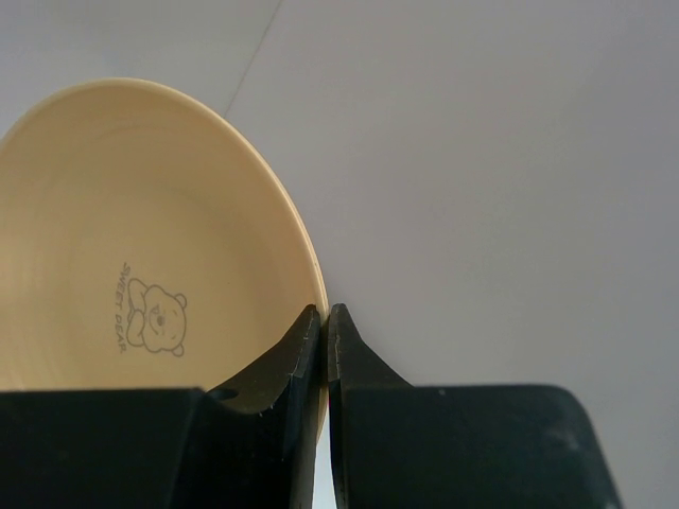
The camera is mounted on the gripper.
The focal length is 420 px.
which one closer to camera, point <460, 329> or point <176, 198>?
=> point <176, 198>
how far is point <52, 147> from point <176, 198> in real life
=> 6 cm
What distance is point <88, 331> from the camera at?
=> 20 cm
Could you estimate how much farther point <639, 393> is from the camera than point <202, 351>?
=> 26 cm
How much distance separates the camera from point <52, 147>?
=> 18 cm
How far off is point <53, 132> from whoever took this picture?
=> 17 cm
